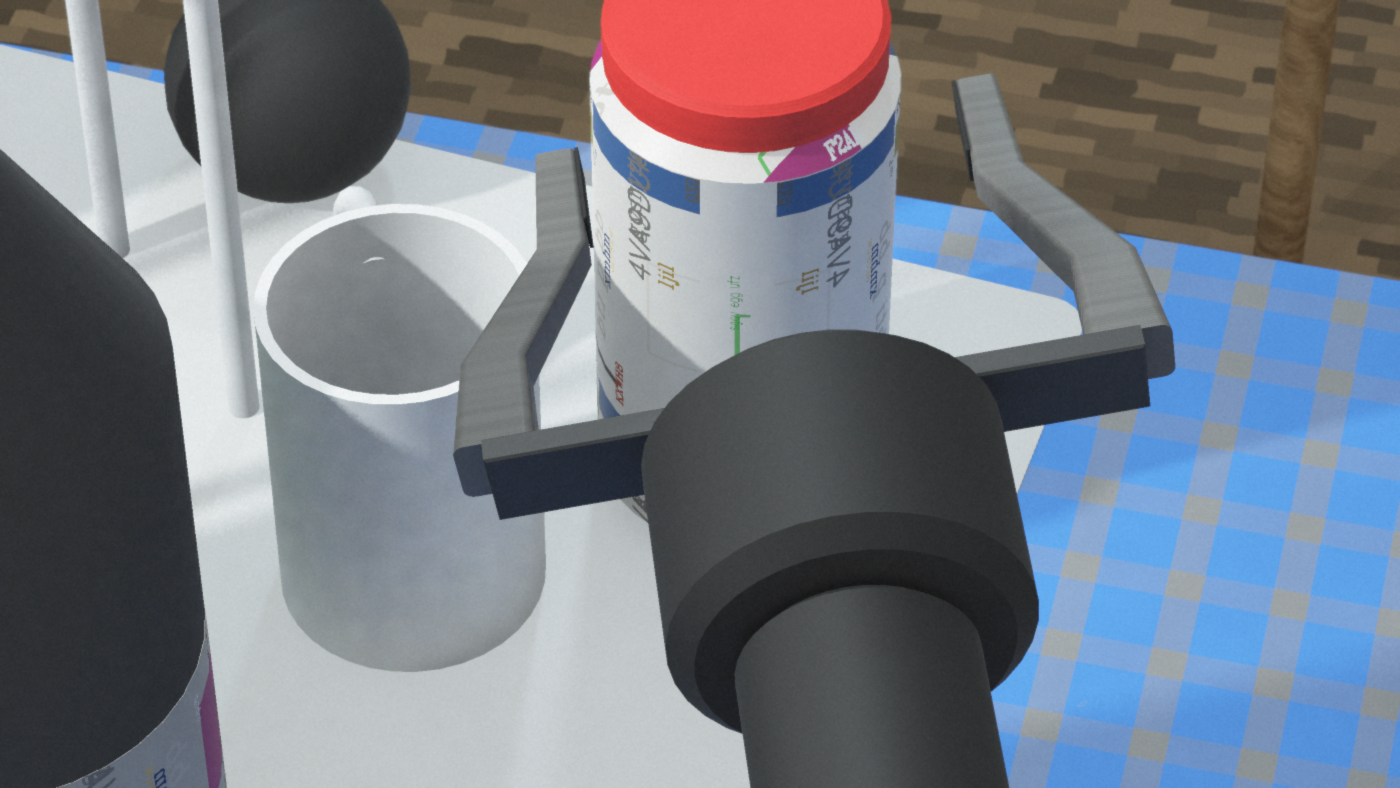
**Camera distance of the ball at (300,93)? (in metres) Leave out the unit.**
1.166

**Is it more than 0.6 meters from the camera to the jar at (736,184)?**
yes

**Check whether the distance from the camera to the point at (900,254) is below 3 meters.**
yes

